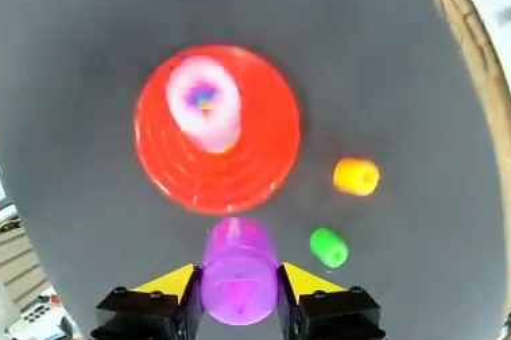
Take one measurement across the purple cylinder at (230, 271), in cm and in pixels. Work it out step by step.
Physical size ≈ 2.9 cm
Edge pixels: (202, 271), (277, 271)
Apparent size = 277 - 202 = 75 px
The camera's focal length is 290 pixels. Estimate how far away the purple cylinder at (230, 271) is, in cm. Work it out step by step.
Distance = focal length · physical size / apparent size = 290 · 2.9 / 75 = 11.2 cm
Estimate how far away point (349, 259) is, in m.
0.315
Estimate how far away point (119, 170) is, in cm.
29.7
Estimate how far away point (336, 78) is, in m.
0.301
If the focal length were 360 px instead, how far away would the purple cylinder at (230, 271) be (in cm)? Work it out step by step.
Distance = focal length · physical size / apparent size = 360 · 2.9 / 75 = 13.9 cm
